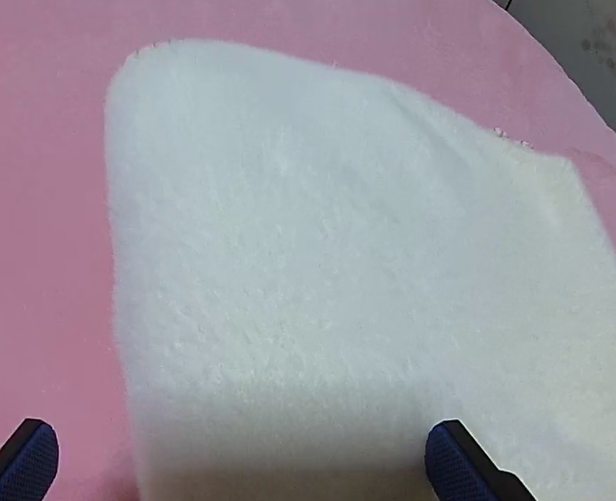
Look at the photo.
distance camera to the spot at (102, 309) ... 0.183 m
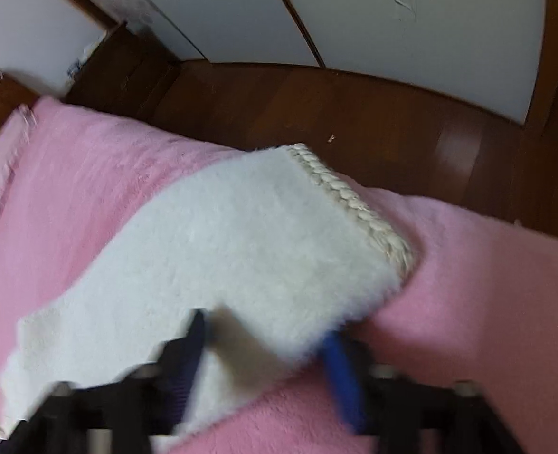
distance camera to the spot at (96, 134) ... 0.285 m
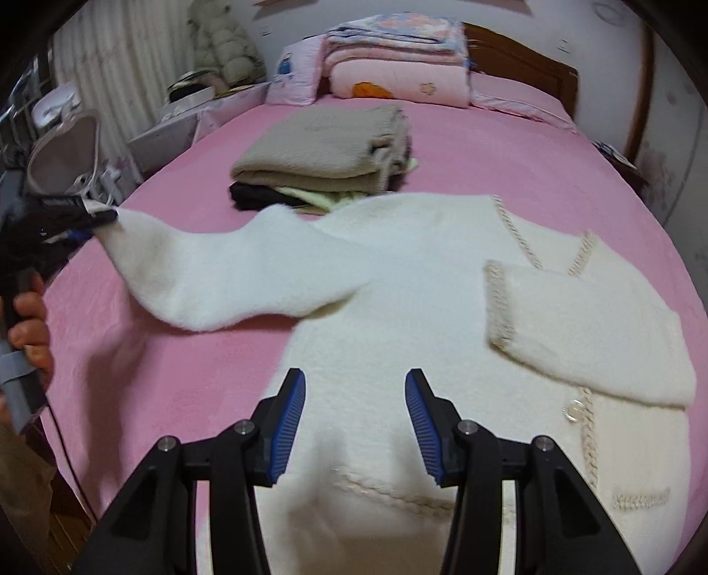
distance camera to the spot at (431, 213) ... 0.352 m
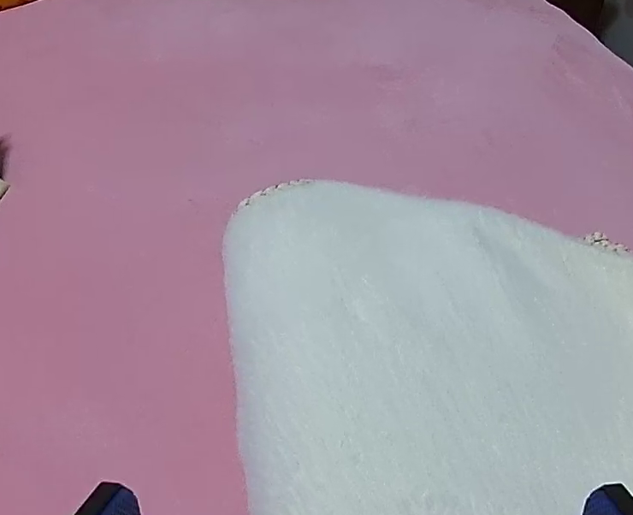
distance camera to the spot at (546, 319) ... 0.275 m
